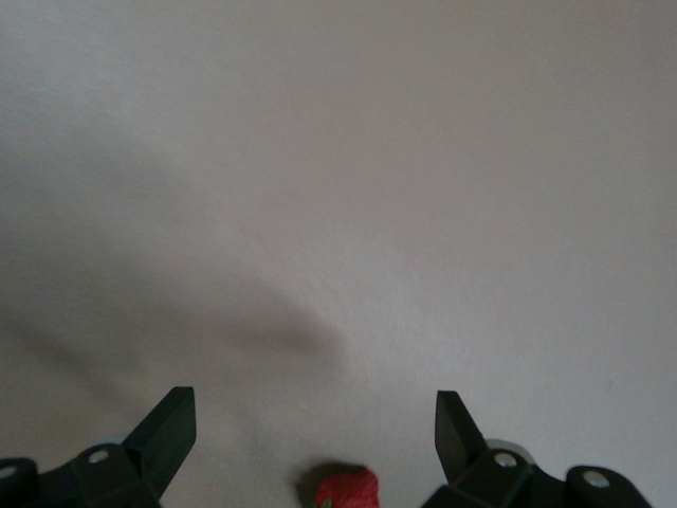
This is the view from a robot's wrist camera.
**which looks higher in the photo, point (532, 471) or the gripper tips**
In the photo, the gripper tips appear higher than point (532, 471).

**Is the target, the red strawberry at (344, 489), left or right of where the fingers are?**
Right for the red strawberry at (344, 489).

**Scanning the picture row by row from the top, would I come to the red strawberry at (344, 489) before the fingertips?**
No.

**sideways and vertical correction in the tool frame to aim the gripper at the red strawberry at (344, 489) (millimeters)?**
Move 11 mm to the right and 48 mm down.

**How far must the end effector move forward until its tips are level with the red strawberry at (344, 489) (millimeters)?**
22 mm.

